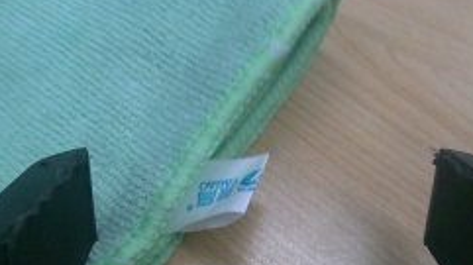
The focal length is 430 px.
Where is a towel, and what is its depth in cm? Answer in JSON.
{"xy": [126, 28], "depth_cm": 11.8}
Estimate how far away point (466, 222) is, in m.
0.08
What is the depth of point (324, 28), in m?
0.12
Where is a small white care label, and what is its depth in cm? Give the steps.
Pixel: (216, 201)
Opposite edges: (196, 181), (245, 211)
Apparent size = √((245 - 196)² + (211 - 181)²) = 57 px
Actual size ≈ 1.2 cm
Distance from the camera = focal length × actual size / apparent size = 430 × 1.2 / 57 = 9.1 cm
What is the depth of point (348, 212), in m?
0.12
